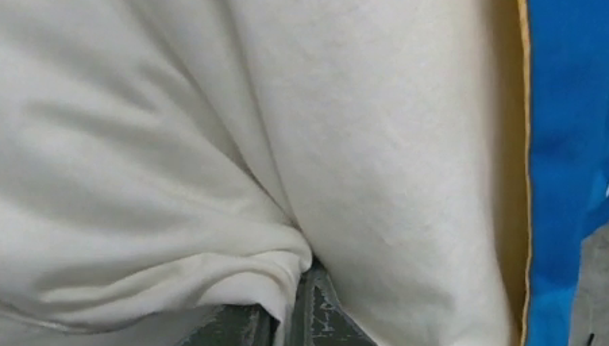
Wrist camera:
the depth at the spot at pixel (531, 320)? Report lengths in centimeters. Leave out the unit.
13.5
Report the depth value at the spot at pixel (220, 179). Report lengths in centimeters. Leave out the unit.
12.5
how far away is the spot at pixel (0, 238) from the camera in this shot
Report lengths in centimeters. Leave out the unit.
11.8
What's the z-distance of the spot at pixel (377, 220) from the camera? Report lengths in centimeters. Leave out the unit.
12.2
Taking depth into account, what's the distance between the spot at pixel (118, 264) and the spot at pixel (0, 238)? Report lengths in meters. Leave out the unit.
0.023
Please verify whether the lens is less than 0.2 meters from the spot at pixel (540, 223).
yes
